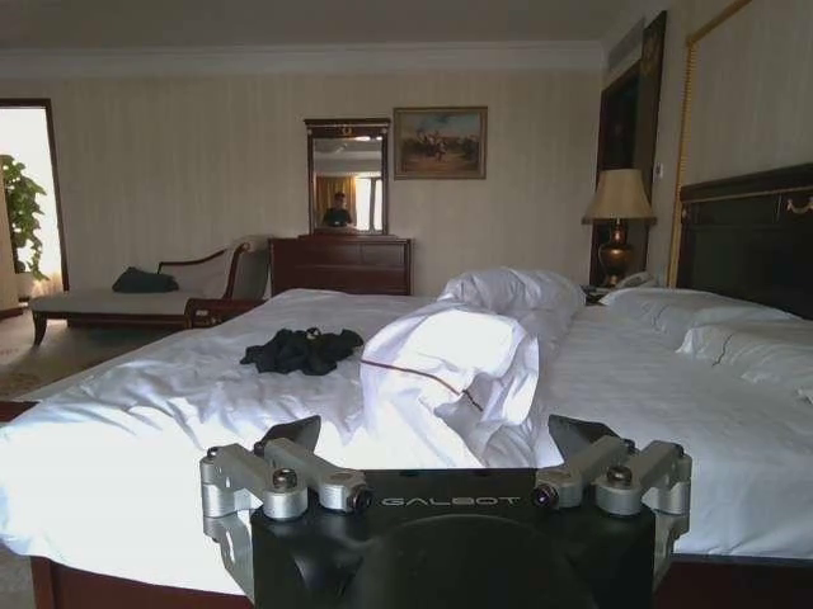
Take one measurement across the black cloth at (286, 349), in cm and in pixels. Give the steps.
Actual size ~ 27.1 cm
Opposite edges: (246, 347), (351, 353)
Size in the image = sqrt((351 - 246)**2 + (353 - 347)**2) = 105 px
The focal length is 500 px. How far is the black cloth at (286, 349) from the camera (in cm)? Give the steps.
Distance = focal length * actual size / size in the image = 500 * 27.1 / 105 = 129.0 cm
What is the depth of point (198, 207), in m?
4.501
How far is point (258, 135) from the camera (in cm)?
436.5
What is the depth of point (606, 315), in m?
2.264
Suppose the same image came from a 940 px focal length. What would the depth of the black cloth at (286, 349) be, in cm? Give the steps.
Distance = focal length * actual size / size in the image = 940 * 27.1 / 105 = 242.6 cm
